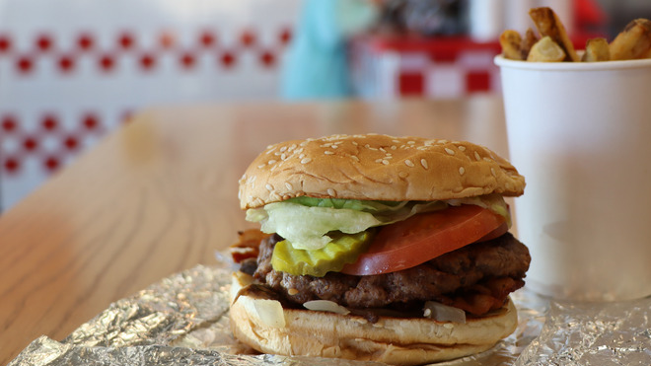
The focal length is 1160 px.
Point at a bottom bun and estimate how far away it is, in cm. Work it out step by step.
Position in the image: (360, 332)
Edge pixels: (230, 323), (508, 334)
Span in the image = √((508 − 230)² + (334 − 323)²) = 278 px
Real span ≈ 10.6 cm
Distance from the camera = focal length × real span / span in the image = 1160 × 10.6 / 278 = 44.2 cm
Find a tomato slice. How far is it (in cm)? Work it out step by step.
Position in the image: (424, 239)
Edge pixels: (343, 268), (499, 215)
Span in the image = √((499 − 343)² + (268 − 215)²) = 165 px
Real span ≈ 6.3 cm
Distance from the camera = focal length × real span / span in the image = 1160 × 6.3 / 165 = 44.3 cm
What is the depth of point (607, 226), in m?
0.480
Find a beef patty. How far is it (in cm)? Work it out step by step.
Position in the image: (406, 284)
Edge pixels: (241, 270), (525, 272)
Span in the image = √((525 − 241)² + (272 − 270)²) = 284 px
Real span ≈ 11.0 cm
Distance from the camera = focal length × real span / span in the image = 1160 × 11.0 / 284 = 44.9 cm
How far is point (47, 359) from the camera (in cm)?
42.8
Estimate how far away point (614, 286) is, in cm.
49.1
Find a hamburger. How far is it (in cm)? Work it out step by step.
Position in the image: (378, 250)
Edge pixels: (233, 256), (520, 244)
Span in the image = √((520 − 233)² + (256 − 244)²) = 287 px
Real span ≈ 10.9 cm
Distance from the camera = focal length × real span / span in the image = 1160 × 10.9 / 287 = 44.1 cm
